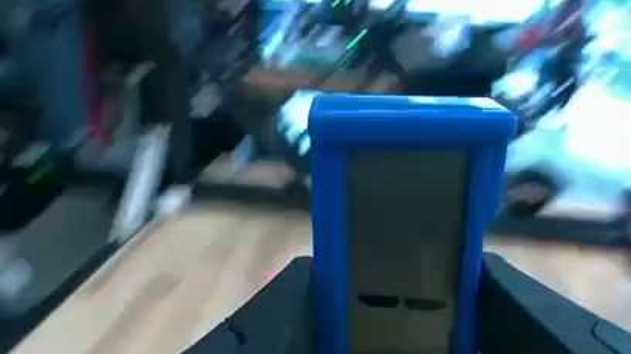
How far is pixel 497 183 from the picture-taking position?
0.313 ft

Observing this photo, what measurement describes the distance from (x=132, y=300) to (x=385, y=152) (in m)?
0.50

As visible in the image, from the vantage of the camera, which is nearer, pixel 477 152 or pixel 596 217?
pixel 477 152

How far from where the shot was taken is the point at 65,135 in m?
0.83

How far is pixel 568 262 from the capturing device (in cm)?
63.8

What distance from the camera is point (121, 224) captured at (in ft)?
2.17

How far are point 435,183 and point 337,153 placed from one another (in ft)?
0.06

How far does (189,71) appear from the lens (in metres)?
0.69

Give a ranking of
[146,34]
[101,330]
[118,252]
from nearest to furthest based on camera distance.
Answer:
[101,330]
[118,252]
[146,34]

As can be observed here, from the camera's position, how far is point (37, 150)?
0.82 m

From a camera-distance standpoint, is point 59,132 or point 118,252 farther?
point 59,132

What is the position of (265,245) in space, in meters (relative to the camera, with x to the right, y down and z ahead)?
(-0.063, 0.087, 0.648)

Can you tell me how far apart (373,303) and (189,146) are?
66.7cm

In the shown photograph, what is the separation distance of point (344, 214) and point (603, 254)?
0.70 m

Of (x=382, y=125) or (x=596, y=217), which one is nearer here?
(x=382, y=125)

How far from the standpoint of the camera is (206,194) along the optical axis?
2.476 ft

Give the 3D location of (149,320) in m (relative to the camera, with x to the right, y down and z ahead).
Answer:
(-0.161, 0.140, 0.500)

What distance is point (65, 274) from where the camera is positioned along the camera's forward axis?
1.869ft

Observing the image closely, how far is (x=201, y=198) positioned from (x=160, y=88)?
165 mm

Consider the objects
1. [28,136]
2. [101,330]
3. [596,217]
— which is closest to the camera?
[101,330]

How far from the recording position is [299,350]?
0.262 feet

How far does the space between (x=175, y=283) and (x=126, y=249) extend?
4.05 inches

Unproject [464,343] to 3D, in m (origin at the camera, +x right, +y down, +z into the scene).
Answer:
(0.032, 0.035, 0.103)
